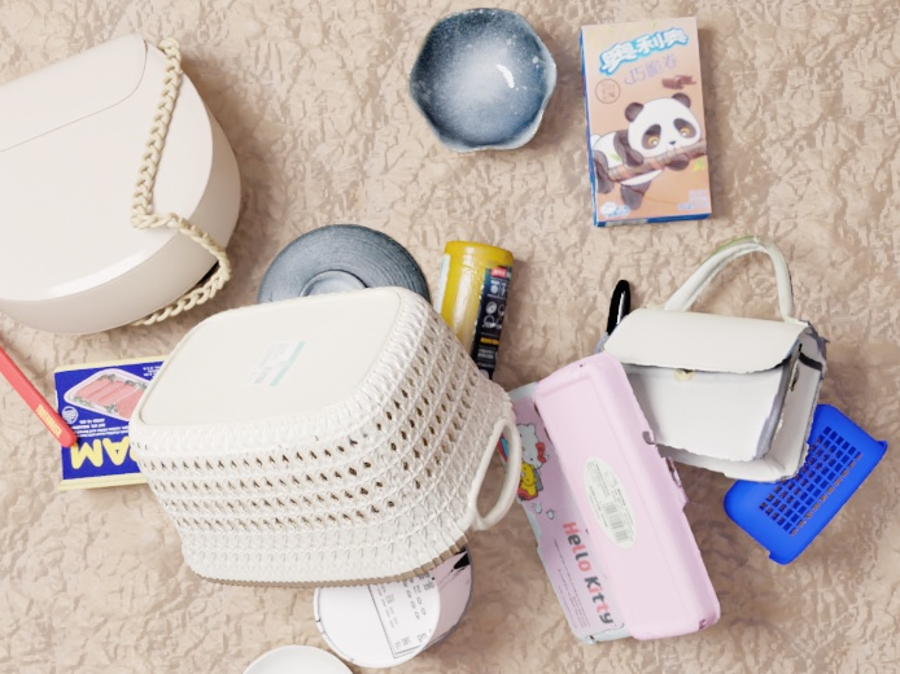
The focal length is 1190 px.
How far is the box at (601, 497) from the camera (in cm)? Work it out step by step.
Endpoints: (563, 366), (656, 640)
Physical span ≈ 20.7 cm
Span in the image = √((656 − 563)² + (640 − 366)²) = 289 px
Distance from the camera = focal length × physical span / span in the image = 1190 × 20.7 / 289 = 85.2 cm
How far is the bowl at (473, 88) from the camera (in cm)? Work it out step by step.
Endpoints: (408, 80), (557, 80)
Physical span ≈ 11.2 cm
Span in the image = 557 − 408 = 149 px
Distance from the camera = focal length × physical span / span in the image = 1190 × 11.2 / 149 = 89.4 cm
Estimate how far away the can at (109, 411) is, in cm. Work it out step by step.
Endpoints: (109, 363), (109, 487)
Physical span ≈ 9.4 cm
Span in the image = 487 − 363 = 124 px
Distance from the camera = focal length × physical span / span in the image = 1190 × 9.4 / 124 = 90.2 cm
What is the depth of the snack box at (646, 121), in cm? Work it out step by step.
Endpoints: (639, 21), (652, 222)
Physical span ≈ 15.3 cm
Span in the image = √((652 − 639)² + (222 − 21)²) = 201 px
Distance from the camera = focal length × physical span / span in the image = 1190 × 15.3 / 201 = 90.6 cm
